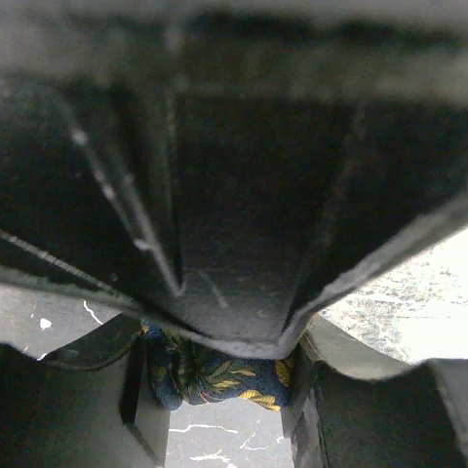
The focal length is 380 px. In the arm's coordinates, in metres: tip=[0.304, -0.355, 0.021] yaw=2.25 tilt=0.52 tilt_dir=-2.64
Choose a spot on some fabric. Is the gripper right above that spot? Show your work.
Fabric: pixel (196, 374)
Going straight down, the gripper lands at: (228, 286)
Error right in the image ≈ -0.013 m
Error up in the image ≈ 0.000 m
Image right, in the arm's axes = (cos(yaw), sin(yaw)) = (cos(2.25), sin(2.25)) = (-0.628, 0.778)
Image up, in the arm's axes = (-sin(yaw), cos(yaw)) = (-0.778, -0.628)
Move = error right · image right + error up · image up = -0.013 · (-0.628, 0.778) + 0.000 · (-0.778, -0.628) = (0.008, -0.010) m
Target = tip + move = (0.304, -0.355) + (0.008, -0.010) = (0.312, -0.365) m
Length of the move = √(0.008² + (-0.010)²) = 0.013 m
Lined up (within 0.02 m)? 0.013 < 0.02, so yes
